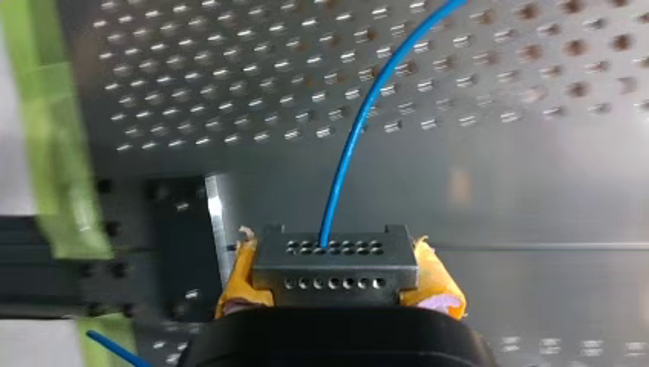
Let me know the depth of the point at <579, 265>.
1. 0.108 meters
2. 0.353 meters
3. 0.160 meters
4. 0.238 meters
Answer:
4.
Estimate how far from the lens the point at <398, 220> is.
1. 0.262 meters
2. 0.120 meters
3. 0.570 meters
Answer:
1.
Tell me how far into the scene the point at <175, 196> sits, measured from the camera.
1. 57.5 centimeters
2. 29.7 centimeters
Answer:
2.
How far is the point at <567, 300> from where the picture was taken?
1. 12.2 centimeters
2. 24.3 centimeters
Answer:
2.
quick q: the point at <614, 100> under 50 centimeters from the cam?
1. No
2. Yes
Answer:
2.
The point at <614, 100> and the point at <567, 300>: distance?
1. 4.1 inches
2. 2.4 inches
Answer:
1.
